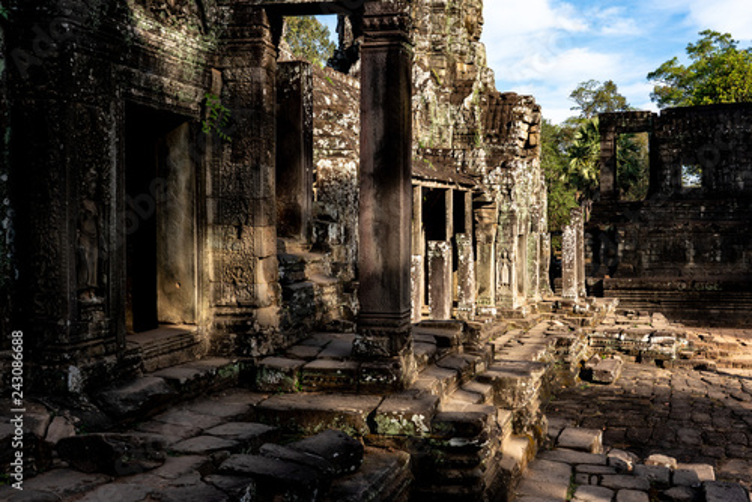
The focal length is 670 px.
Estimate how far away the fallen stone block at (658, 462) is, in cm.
691.8
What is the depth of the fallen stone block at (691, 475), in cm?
614.8
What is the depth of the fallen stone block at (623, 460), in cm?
626.2
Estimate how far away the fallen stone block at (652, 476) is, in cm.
602.1
